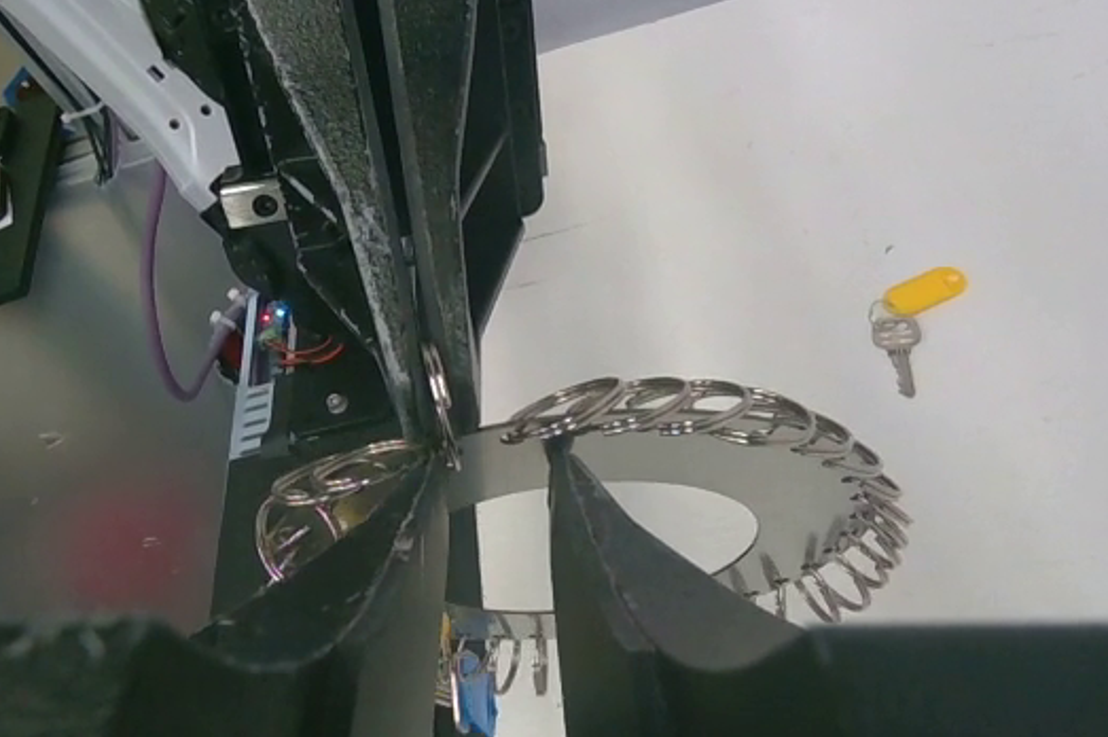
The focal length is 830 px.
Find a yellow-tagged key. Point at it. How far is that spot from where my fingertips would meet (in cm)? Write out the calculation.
Where the fingertips would meet: at (496, 477), depth ≈ 14.9 cm
Yellow-tagged key: at (937, 284), depth ≈ 47.3 cm
Ahead = object depth - fingertip depth = 47.3 - 14.9 = 32.4 cm
Right of the fingertips ≈ 25.1 cm
Down from the fingertips ≈ -7.2 cm
Total distance = sqrt(ahead^2 + right^2 + down^2) = sqrt(32.4^2 + 25.1^2 + (-7.2)^2) = 41.6 cm
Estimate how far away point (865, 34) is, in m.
0.608
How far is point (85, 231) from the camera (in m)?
0.731
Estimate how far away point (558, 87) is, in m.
0.672
